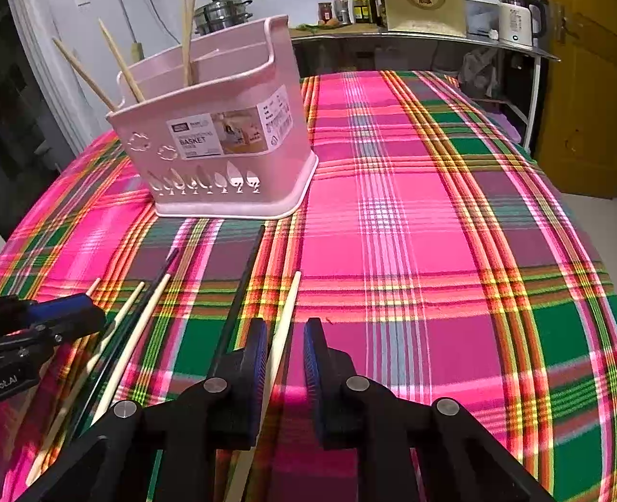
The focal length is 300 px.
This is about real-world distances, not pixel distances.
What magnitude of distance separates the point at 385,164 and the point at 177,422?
0.245 m

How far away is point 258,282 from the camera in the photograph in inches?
7.11

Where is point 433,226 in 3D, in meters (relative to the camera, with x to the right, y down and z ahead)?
(0.085, -0.016, 0.188)

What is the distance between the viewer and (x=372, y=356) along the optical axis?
139mm

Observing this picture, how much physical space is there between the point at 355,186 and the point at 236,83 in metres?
0.124

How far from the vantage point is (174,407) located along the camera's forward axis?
6.3 centimetres

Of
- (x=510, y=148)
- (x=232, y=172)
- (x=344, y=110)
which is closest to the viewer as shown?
(x=232, y=172)

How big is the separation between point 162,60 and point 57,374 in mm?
295

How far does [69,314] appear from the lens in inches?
5.23

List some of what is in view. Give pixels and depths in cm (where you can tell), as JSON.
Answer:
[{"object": "yellow door", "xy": [590, 67]}, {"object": "black chopstick", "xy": [246, 278], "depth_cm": 18.4}]

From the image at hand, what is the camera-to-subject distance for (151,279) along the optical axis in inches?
7.80

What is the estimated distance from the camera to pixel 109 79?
2.903ft

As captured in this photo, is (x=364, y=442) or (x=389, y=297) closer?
(x=364, y=442)

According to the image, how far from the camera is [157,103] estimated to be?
16.2 centimetres

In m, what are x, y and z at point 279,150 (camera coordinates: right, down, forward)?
(-0.019, -0.068, 0.191)

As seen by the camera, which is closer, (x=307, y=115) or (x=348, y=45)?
(x=307, y=115)

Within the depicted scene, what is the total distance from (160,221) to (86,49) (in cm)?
119.3

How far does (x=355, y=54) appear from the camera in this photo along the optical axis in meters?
1.154
